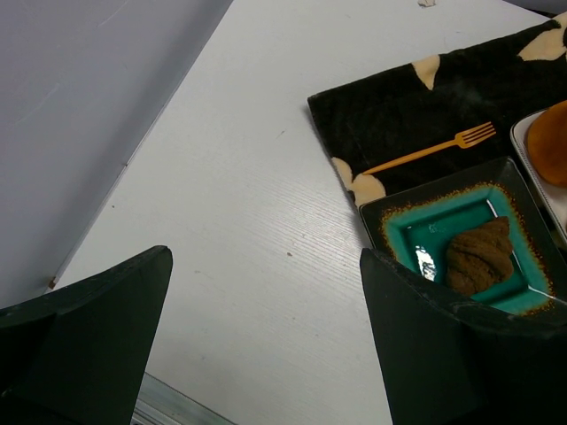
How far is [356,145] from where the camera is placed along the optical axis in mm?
466

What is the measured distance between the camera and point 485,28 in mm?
511

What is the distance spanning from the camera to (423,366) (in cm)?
8.8

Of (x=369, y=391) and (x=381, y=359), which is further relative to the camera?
(x=369, y=391)

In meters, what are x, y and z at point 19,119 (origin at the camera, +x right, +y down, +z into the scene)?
(-0.249, -0.094, 0.333)

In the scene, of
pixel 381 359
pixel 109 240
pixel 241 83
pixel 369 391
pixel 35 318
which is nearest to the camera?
pixel 35 318

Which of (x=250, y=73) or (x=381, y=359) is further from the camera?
(x=250, y=73)

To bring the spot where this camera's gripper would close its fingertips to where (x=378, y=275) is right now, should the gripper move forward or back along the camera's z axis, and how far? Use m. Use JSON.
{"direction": "back", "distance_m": 0.023}

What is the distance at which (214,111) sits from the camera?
1.634 ft

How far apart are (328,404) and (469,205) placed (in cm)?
30.1

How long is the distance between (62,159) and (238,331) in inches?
11.57

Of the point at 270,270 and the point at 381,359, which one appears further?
the point at 270,270

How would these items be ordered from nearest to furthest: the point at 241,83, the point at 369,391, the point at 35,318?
the point at 35,318 → the point at 369,391 → the point at 241,83

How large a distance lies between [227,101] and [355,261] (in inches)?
11.32

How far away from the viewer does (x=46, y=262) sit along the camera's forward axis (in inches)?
17.89

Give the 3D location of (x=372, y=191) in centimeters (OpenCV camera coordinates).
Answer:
(12.4, -3.1, 45.0)

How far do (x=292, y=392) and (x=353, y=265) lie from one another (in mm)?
171

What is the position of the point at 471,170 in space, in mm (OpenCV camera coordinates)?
(246, -57, 436)

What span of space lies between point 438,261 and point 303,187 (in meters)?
0.194

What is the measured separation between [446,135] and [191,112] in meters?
0.353

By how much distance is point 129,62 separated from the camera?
1.418 ft

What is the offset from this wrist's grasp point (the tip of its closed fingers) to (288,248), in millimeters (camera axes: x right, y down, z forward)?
(20, 25, 302)

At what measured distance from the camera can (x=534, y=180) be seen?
1.389ft

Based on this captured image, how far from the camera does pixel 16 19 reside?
0.956 ft

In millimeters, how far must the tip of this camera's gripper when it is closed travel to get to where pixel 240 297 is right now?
306

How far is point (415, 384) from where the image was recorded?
0.302ft

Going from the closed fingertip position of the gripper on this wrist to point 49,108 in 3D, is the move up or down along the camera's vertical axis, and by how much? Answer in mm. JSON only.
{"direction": "up", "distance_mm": 129}
